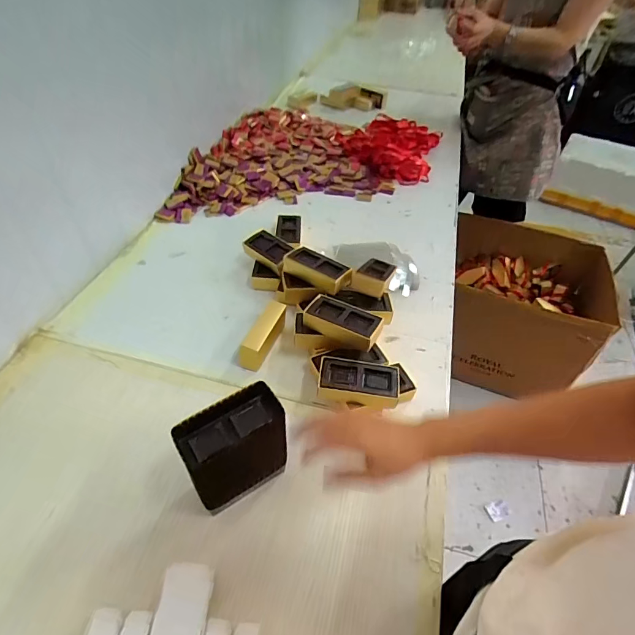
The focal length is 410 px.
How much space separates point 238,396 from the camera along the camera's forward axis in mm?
470

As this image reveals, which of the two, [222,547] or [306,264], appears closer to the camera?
[222,547]

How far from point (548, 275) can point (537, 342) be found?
0.35 meters

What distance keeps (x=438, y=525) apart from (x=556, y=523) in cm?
97.8

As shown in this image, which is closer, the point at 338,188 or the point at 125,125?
the point at 338,188

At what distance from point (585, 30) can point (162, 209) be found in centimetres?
129.3

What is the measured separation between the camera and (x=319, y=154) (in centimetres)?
121.1

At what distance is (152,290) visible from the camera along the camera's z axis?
2.623ft

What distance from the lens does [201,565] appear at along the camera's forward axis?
1.528 ft

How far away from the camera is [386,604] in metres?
0.46

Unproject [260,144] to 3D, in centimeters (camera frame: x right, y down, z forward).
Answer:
(-16.8, -51.4, 122.2)

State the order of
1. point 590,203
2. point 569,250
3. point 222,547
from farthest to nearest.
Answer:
point 590,203 > point 569,250 > point 222,547

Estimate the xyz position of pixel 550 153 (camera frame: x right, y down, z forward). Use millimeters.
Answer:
(770, -543, 1363)

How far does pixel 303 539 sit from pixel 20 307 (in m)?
0.57

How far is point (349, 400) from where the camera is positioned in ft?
1.95

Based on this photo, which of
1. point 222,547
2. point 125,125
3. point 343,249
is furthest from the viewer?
point 125,125

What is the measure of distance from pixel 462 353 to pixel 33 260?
1260 mm

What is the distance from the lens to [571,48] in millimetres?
1204

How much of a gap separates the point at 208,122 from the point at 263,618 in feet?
4.22

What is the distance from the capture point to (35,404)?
0.62m

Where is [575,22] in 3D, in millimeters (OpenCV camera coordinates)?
(699, -801, 1117)

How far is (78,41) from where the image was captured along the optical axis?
1.05 metres

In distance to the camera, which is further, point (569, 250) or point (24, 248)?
point (569, 250)
